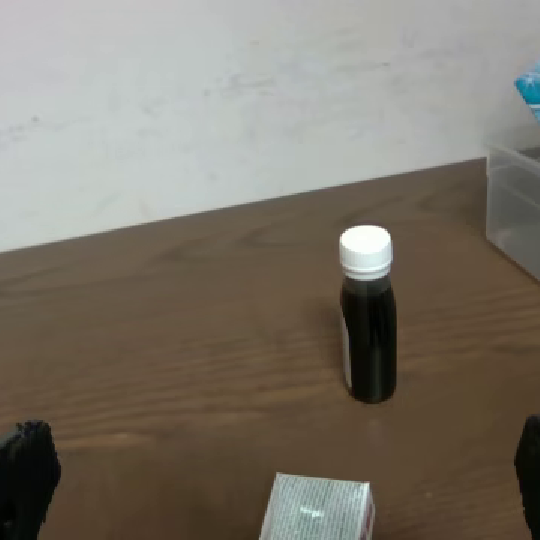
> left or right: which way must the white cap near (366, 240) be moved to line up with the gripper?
left
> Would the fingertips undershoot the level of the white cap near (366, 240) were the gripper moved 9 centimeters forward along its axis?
yes
